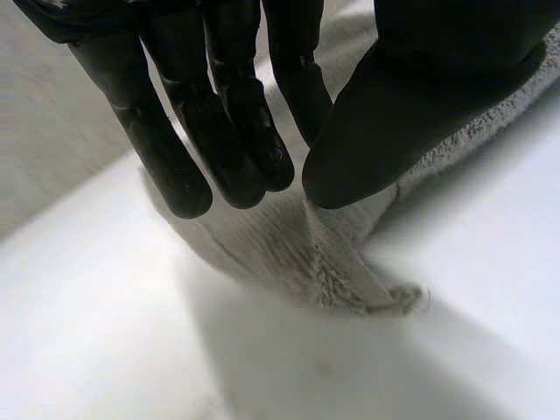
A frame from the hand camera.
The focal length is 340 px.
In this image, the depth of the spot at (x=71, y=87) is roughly 0.55 m.
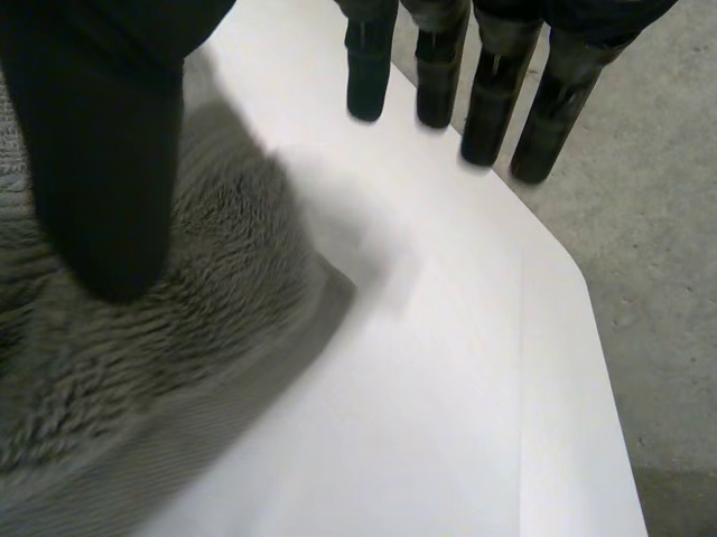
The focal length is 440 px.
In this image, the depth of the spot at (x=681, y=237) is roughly 0.55 m.
